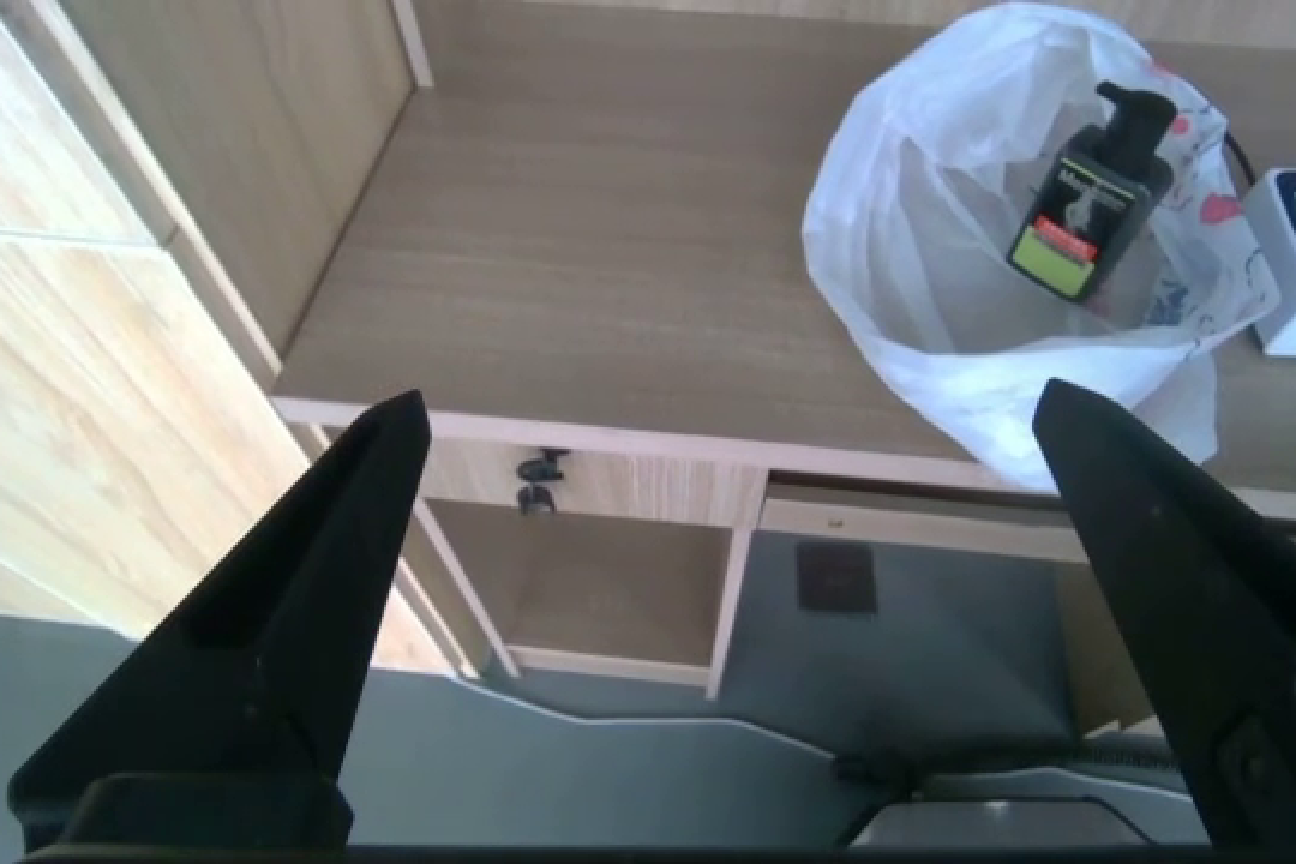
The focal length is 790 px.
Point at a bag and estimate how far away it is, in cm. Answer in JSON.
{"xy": [944, 361], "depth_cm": 40.1}
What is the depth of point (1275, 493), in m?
0.445
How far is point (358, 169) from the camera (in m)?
0.561
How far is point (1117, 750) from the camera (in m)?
1.032
